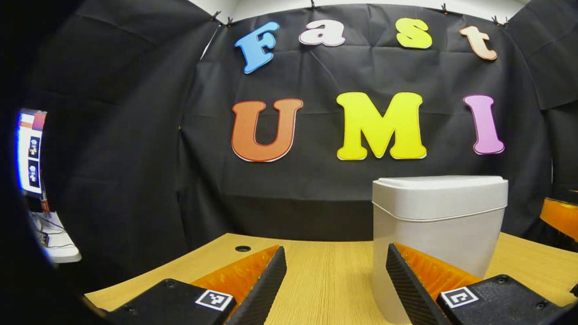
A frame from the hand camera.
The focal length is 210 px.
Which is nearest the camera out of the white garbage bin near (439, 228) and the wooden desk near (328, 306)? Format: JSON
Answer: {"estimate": "white garbage bin"}
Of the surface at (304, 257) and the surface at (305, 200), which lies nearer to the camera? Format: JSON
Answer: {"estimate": "surface at (304, 257)"}
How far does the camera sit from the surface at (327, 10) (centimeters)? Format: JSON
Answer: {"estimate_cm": 82.2}
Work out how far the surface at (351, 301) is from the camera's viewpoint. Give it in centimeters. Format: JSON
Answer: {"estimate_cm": 32.7}
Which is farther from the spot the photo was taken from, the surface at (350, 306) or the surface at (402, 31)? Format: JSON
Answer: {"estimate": "surface at (402, 31)"}
